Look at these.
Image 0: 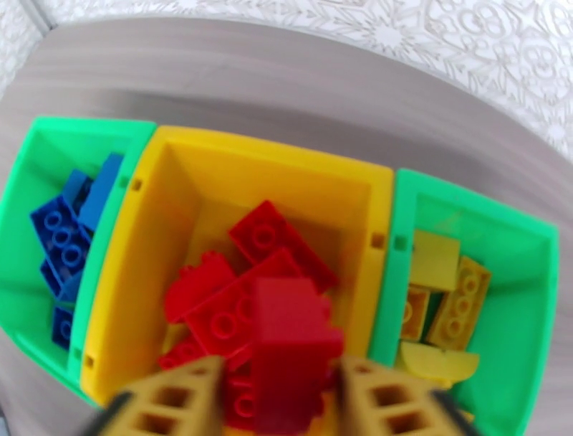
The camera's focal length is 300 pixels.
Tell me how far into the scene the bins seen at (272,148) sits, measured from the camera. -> Approx. 135 millimetres.
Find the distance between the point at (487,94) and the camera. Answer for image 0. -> Approx. 255 millimetres.
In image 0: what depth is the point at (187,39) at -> Approx. 260 millimetres.
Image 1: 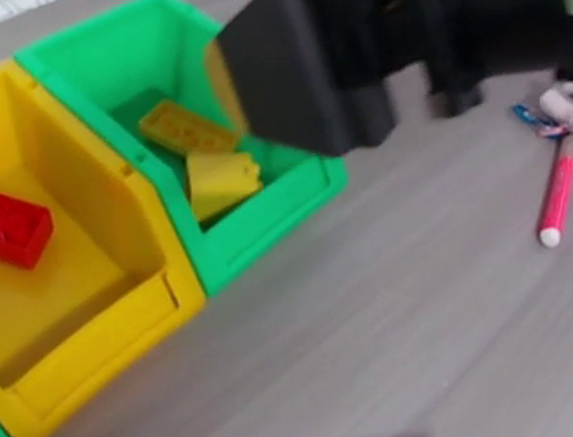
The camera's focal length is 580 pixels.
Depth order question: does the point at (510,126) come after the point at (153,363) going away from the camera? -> Yes.
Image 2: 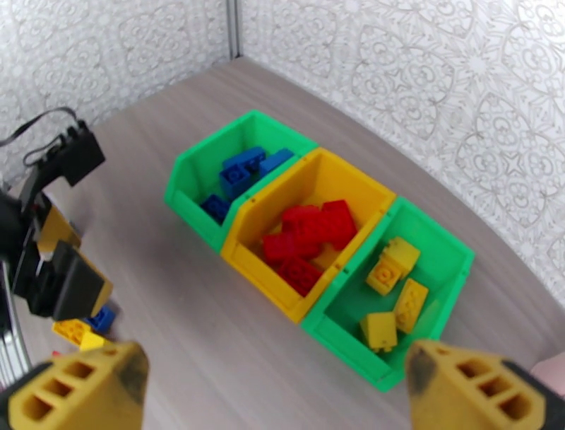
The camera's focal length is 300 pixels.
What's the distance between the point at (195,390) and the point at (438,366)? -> Approx. 287 millimetres.
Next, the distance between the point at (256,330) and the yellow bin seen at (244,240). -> Approx. 105 millimetres.
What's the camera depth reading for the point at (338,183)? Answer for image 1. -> Approx. 348 millimetres.
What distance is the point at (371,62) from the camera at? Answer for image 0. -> Approx. 247 millimetres.
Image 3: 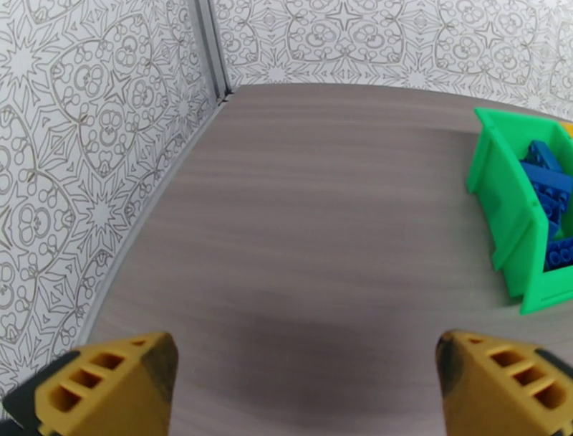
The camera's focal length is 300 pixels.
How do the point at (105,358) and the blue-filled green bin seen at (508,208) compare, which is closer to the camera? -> The point at (105,358).
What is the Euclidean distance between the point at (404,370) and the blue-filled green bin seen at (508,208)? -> Approx. 146 millimetres.
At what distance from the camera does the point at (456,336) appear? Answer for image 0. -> Approx. 164 millimetres.
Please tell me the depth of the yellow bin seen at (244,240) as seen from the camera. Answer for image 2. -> Approx. 341 millimetres.
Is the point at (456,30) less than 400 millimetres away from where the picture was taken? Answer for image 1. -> Yes.
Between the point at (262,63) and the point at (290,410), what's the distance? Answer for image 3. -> Approx. 512 millimetres.
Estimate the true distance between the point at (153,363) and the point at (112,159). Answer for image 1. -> Approx. 107 millimetres.
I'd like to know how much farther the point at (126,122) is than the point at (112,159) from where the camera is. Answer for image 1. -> Approx. 122 millimetres.
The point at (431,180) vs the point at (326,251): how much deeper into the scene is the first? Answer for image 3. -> Approx. 42 millimetres.
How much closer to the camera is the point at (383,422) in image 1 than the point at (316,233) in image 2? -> 54 millimetres.
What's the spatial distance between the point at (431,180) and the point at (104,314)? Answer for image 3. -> Approx. 341 millimetres.
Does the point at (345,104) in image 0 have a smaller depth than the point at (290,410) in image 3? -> No.
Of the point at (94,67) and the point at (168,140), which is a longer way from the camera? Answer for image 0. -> The point at (94,67).
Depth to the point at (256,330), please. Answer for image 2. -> Approx. 318 millimetres.
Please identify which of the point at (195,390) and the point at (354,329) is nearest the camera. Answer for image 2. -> The point at (195,390).
